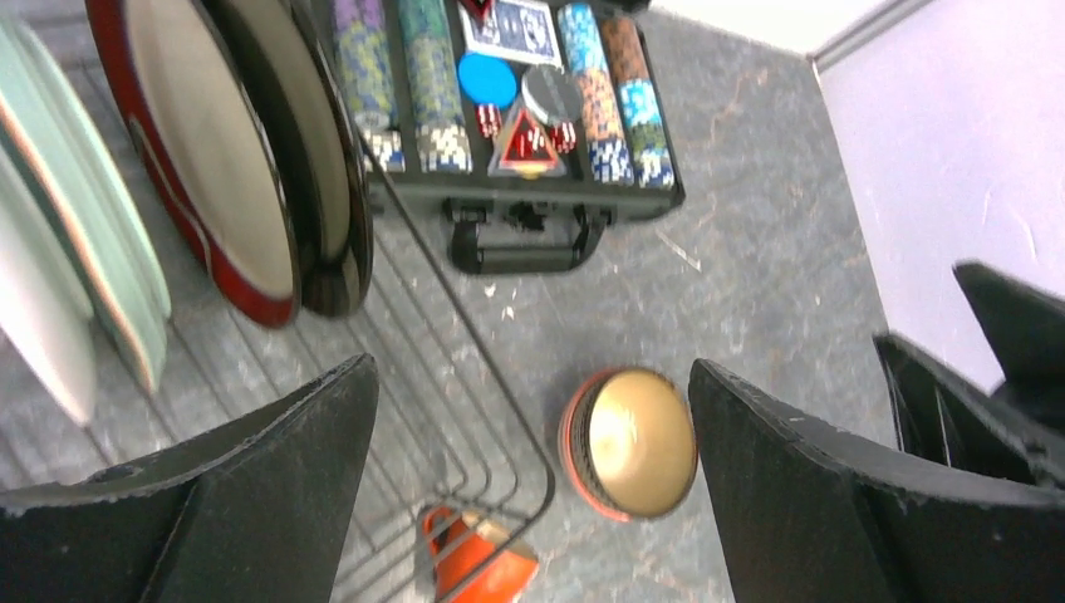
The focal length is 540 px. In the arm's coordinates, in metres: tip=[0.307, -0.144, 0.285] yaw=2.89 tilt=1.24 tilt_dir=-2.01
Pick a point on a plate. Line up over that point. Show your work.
Plate: pixel (49, 135)
Spot straight below the gripper: (353, 438)
Gap right in the picture: about -0.139 m
Gap up in the picture: about 0.081 m
Picture right, in the arm's axes = (cos(yaw), sin(yaw)) = (cos(2.89), sin(2.89)) = (-0.969, 0.249)
Picture up, in the arm's axes = (-sin(yaw), cos(yaw)) = (-0.249, -0.969)
Move = gap right * picture right + gap up * picture up = -0.139 * (-0.969, 0.249) + 0.081 * (-0.249, -0.969) = (0.115, -0.113) m
Target = tip + move = (0.307, -0.144) + (0.115, -0.113) = (0.422, -0.257) m
Distance to move = sqrt(0.115^2 + (-0.113)^2) = 0.161 m
Lined up before moving (within 0.02 m)? 0.161 >= 0.02, so no
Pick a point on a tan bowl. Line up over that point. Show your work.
Tan bowl: pixel (627, 434)
Spot straight below the gripper: (353, 438)
Gap right in the picture: about 0.216 m
Gap up in the picture: about 0.007 m
Picture right, in the arm's axes = (cos(yaw), sin(yaw)) = (cos(2.89), sin(2.89)) = (-0.969, 0.249)
Picture up, in the arm's axes = (-sin(yaw), cos(yaw)) = (-0.249, -0.969)
Move = gap right * picture right + gap up * picture up = 0.216 * (-0.969, 0.249) + 0.007 * (-0.249, -0.969) = (-0.211, 0.047) m
Target = tip + move = (0.307, -0.144) + (-0.211, 0.047) = (0.096, -0.097) m
Distance to move = sqrt((-0.211)^2 + 0.047^2) = 0.216 m
Lined up before moving (within 0.02 m)? 0.216 >= 0.02, so no
